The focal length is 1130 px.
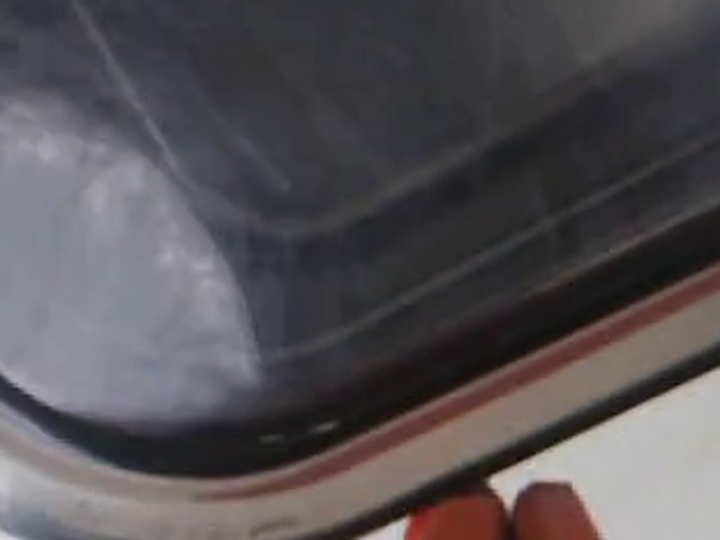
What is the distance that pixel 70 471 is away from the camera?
125mm

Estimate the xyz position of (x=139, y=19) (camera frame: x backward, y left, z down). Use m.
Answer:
(-0.191, 0.035, -0.041)

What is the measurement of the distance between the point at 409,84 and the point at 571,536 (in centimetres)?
10.3

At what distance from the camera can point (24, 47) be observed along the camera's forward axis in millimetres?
194

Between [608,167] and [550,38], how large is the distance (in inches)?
0.91

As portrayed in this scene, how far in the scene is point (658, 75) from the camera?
0.597 ft

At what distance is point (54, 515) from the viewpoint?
0.124 meters

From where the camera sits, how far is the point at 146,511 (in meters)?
0.124

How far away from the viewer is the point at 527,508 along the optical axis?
107 millimetres

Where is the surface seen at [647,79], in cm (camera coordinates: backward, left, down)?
(-18.2, -4.7, -3.1)

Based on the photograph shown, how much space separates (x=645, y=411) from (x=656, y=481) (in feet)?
0.042

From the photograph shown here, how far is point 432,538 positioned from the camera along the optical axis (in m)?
0.102

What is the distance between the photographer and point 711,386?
19.0 centimetres

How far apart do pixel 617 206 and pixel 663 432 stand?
40mm

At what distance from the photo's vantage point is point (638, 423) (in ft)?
0.631

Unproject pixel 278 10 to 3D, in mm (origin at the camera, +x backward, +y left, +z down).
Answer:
(-188, 13, -42)

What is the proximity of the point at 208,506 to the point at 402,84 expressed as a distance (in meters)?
0.087
